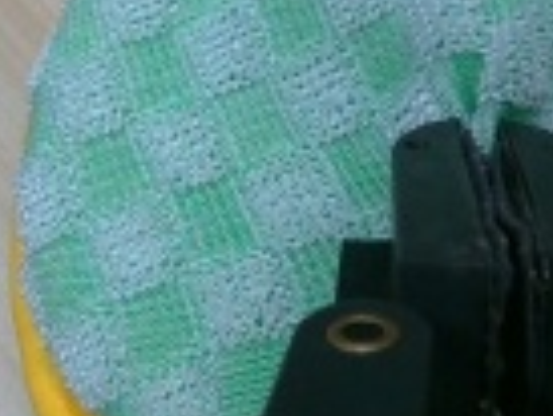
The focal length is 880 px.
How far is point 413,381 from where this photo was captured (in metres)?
0.062

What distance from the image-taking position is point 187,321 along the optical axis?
99 millimetres

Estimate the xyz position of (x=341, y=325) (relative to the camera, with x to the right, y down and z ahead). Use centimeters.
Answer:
(0.5, 0.9, 6.9)

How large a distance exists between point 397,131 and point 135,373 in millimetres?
39

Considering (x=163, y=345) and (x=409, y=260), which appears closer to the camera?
(x=409, y=260)

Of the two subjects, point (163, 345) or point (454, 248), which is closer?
point (454, 248)

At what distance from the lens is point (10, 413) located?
203mm

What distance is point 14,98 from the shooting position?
22.6 cm

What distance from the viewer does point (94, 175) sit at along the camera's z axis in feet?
0.340

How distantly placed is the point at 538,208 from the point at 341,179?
25 millimetres

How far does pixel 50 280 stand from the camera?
0.342ft

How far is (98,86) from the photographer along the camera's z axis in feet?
0.346

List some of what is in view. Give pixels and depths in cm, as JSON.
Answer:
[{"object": "round pot holder", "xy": [357, 62], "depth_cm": 9.7}]

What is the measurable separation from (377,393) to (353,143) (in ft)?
0.130

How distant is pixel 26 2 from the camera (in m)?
0.234

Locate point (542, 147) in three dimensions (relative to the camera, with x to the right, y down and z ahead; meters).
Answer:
(0.027, -0.006, 0.087)

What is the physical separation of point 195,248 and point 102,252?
0.036ft
